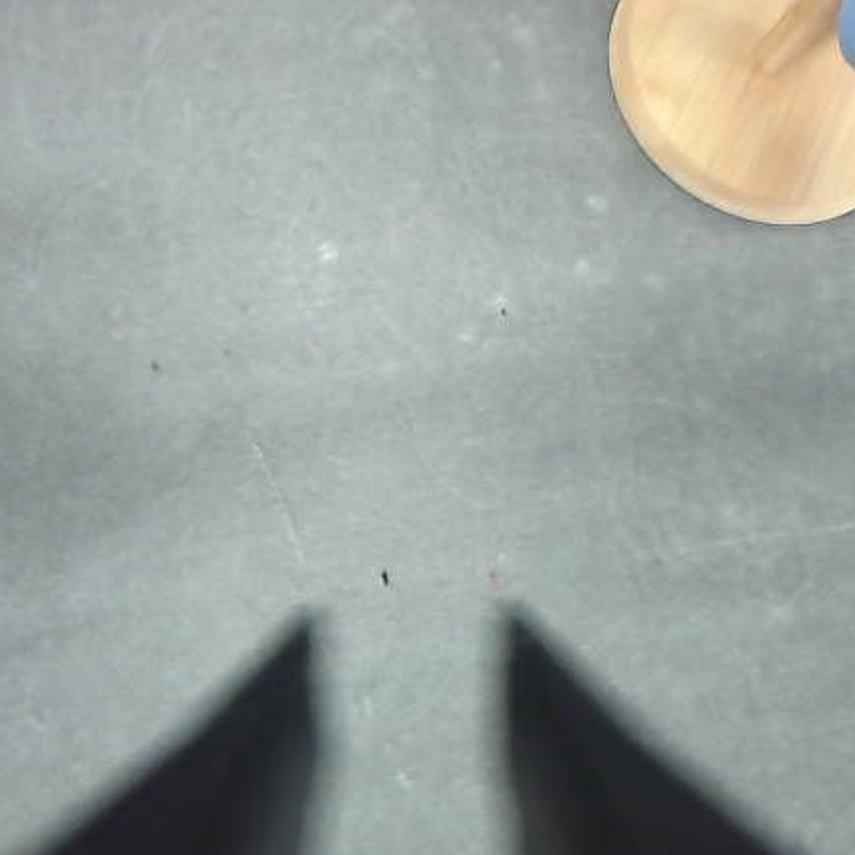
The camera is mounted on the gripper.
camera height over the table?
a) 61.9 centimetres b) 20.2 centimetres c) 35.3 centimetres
c
